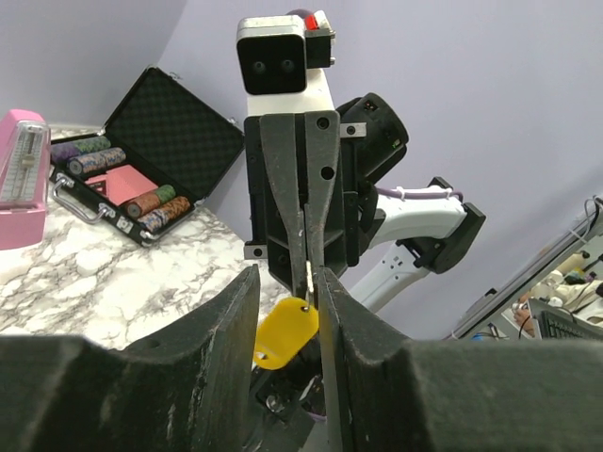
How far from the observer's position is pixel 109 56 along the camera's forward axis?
0.846m

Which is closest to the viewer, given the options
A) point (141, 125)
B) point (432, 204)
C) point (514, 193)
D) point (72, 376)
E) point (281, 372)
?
point (72, 376)

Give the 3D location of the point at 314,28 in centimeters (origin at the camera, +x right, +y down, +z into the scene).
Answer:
(0.6, -12.6, 22.8)

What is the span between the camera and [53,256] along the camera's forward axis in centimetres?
58.9

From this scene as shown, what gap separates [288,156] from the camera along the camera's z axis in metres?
0.217

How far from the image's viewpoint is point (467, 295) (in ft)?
2.801

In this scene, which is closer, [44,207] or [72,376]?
[72,376]

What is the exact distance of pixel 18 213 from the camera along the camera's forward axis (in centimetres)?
53.3

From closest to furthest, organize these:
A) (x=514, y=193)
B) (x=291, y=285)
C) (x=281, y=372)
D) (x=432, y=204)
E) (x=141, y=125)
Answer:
(x=291, y=285)
(x=432, y=204)
(x=281, y=372)
(x=514, y=193)
(x=141, y=125)

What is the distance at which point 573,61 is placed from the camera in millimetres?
689

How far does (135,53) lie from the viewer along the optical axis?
2.941ft

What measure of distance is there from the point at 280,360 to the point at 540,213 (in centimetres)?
78.9

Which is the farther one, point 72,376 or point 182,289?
point 182,289

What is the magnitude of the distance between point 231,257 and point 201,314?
31.81 inches

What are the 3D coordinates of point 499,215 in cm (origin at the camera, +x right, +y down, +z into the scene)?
(42.3, -3.3, 79.2)

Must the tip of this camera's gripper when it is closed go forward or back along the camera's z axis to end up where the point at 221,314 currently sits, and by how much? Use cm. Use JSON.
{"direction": "back", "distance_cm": 5.3}

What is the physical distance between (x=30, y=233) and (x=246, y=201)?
1.656 ft

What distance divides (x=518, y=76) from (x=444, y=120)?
0.511 ft

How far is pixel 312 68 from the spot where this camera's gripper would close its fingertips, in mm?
155

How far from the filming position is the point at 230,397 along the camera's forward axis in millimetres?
93

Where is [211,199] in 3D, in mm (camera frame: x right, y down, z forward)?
(-255, -87, 1018)

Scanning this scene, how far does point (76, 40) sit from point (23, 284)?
1.751ft

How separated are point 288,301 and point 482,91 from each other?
2.494 feet

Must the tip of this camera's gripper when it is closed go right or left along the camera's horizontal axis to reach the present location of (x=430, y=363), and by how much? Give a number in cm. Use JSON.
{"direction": "right", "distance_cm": 1.8}

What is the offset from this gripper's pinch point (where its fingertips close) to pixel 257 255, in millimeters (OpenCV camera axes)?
(-25, -2, 103)

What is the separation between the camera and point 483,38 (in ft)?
2.378

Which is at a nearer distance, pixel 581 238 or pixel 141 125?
pixel 581 238
